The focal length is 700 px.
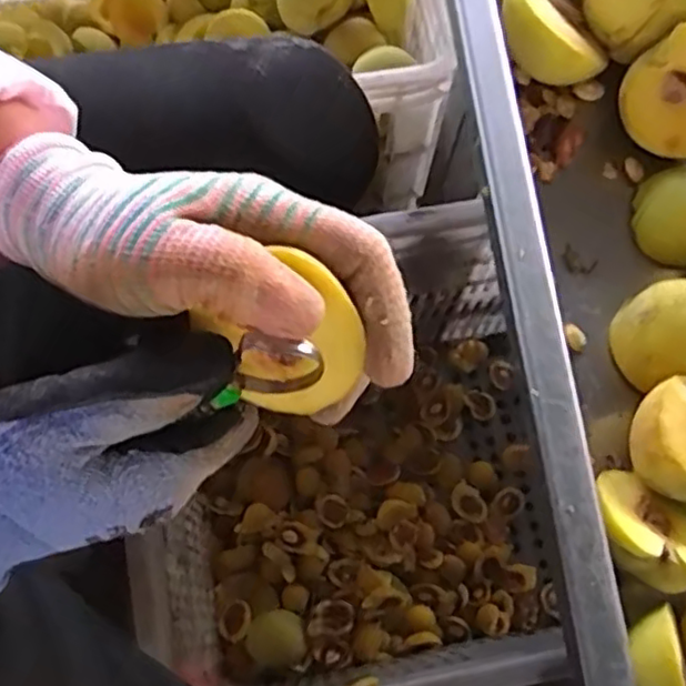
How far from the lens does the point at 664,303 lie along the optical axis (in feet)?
1.197

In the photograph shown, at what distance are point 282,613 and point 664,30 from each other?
1.771 ft

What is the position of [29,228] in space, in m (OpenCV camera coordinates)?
(-0.110, -0.039, 0.248)

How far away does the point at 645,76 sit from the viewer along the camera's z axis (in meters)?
0.410

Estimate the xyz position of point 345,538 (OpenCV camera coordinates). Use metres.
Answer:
(0.003, 0.198, 0.681)

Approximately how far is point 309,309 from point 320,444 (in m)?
0.508

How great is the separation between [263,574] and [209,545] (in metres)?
0.063

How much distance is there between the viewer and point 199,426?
0.803 ft

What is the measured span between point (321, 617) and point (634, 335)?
40.7 cm

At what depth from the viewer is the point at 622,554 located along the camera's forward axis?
0.303 meters

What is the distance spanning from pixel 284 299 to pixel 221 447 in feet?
0.217

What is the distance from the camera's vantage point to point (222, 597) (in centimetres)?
66.2

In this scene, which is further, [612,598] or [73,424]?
[612,598]

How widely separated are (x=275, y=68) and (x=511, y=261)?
20.6 centimetres

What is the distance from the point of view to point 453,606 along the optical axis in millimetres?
672

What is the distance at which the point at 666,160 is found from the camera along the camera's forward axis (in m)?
0.423

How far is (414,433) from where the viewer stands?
74.3 cm

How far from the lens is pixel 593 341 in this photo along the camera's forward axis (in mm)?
387

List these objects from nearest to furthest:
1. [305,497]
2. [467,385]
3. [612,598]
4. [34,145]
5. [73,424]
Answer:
[73,424] < [34,145] < [612,598] < [305,497] < [467,385]

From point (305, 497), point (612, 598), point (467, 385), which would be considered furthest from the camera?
point (467, 385)

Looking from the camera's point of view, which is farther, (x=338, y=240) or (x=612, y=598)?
(x=612, y=598)

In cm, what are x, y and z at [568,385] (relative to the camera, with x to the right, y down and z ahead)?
(10.3, 2.1, 31.9)

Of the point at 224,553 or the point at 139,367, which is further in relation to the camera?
the point at 224,553
